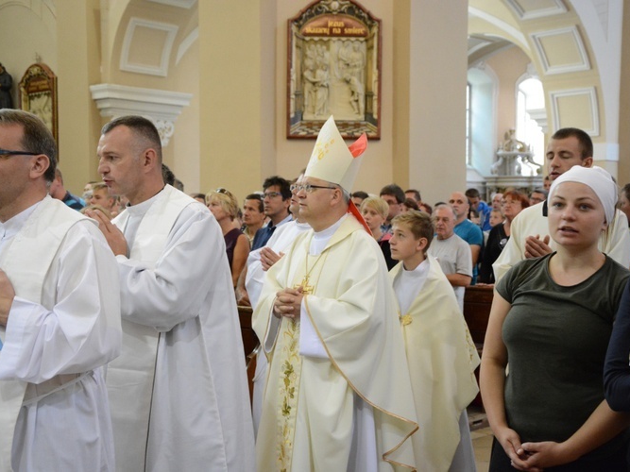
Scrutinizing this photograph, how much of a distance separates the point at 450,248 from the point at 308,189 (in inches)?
119

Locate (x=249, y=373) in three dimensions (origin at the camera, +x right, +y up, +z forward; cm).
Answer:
(-41, -87, 498)

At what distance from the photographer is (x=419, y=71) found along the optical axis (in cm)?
911

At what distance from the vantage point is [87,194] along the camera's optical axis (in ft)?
22.6

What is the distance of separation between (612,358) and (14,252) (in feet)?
6.02

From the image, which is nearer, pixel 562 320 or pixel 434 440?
pixel 562 320

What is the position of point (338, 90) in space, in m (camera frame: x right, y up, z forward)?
(0.27, 1.67, 8.98)

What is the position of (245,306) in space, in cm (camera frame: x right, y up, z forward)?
(-49, -49, 546)

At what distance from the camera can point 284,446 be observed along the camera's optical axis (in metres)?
3.53

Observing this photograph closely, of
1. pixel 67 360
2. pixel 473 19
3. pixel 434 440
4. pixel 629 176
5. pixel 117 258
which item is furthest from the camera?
pixel 473 19

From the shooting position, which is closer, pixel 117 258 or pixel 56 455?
pixel 56 455

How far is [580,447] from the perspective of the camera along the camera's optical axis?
249cm

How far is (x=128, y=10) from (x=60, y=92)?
175cm

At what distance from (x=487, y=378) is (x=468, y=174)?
19.3 meters

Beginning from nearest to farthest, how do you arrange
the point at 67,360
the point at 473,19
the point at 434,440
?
the point at 67,360 < the point at 434,440 < the point at 473,19

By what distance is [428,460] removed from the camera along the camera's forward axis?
431 cm

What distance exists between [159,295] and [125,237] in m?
0.44

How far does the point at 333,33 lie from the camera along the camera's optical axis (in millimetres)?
8888

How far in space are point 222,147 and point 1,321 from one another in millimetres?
6849

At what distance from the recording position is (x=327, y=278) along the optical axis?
3589 mm

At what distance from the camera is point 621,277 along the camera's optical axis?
2.57 meters

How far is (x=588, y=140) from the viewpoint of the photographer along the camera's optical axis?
385cm

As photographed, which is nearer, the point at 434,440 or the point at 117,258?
the point at 117,258
